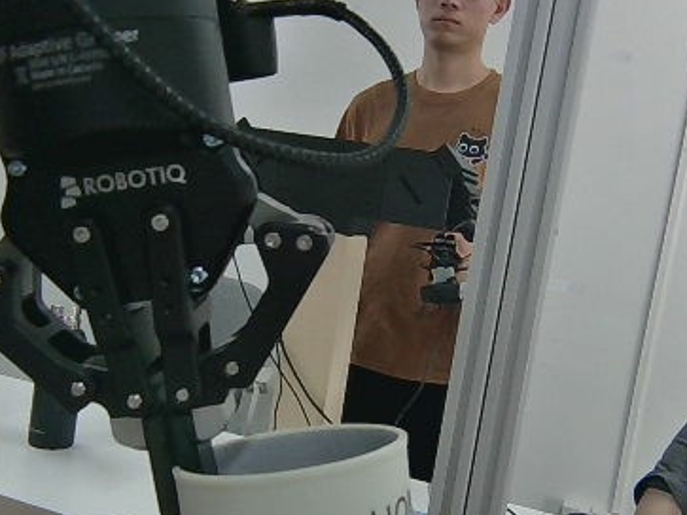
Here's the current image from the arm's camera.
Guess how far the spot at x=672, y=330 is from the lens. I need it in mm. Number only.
2467

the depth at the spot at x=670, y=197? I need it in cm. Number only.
246.2

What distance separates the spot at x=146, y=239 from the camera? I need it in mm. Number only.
260

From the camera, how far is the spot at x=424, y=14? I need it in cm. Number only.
184.8

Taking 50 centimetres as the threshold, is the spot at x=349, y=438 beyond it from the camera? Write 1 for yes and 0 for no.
0

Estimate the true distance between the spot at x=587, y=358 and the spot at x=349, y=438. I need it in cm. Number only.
236.8

